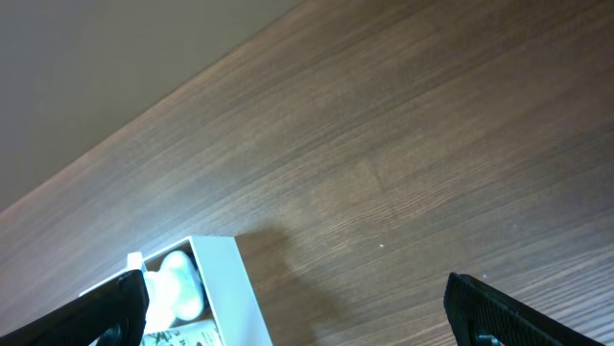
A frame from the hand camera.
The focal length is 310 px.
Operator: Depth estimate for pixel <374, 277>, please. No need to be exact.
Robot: 39 centimeters
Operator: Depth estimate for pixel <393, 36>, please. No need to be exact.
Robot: 45 centimeters
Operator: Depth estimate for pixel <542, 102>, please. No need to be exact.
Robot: 38 centimeters
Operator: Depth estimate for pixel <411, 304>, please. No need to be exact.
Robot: 37 centimeters
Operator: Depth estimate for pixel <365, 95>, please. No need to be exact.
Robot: 45 centimeters
